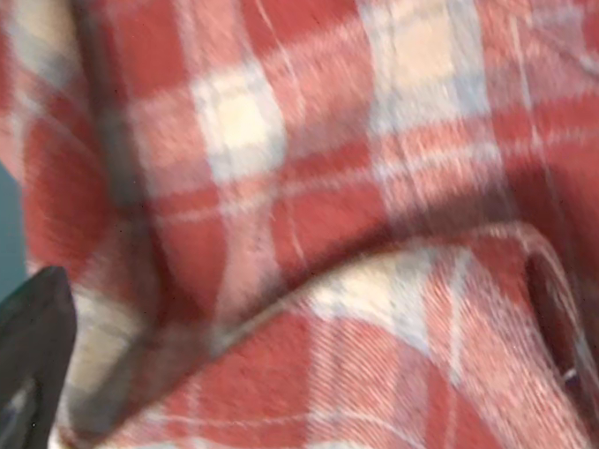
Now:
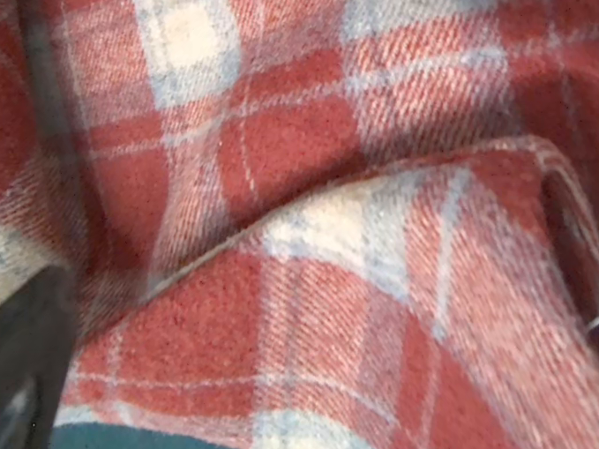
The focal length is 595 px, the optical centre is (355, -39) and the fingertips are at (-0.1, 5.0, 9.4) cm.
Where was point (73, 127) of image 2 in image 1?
[142, 196]
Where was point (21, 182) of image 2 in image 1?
[102, 251]
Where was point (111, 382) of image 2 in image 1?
[191, 422]
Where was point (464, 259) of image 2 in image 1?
[469, 322]
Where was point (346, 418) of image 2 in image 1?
[384, 448]
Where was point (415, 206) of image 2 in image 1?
[429, 279]
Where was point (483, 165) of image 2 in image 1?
[481, 248]
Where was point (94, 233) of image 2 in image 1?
[163, 288]
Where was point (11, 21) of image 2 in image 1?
[85, 111]
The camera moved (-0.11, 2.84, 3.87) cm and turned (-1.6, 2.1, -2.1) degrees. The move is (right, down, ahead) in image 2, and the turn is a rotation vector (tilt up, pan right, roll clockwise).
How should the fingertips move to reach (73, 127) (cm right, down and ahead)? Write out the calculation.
In image 1: (142, 196)
Lens distortion: small, but non-square pixels can throw off triangulation
Estimated depth ≈ 22.7 cm
Right of the camera ≈ -10.8 cm
Down from the camera ≈ 6.0 cm
Offset = (right, down, depth) - fingertips = (-10.8, 6.0, 22.7) - (-0.1, 5.0, 9.4) = (-10.7, 1.0, 13.3) cm
Between the fingers? no
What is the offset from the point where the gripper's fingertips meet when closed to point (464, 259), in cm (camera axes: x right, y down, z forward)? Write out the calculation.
In image 1: (469, 322)
Lens distortion: small, but non-square pixels can throw off triangulation
Estimated depth ≈ 13.2 cm
Right of the camera ≈ 2.4 cm
Down from the camera ≈ 6.2 cm
Offset = (right, down, depth) - fingertips = (2.4, 6.2, 13.2) - (-0.1, 5.0, 9.4) = (2.5, 1.2, 3.8) cm
Between the fingers? no
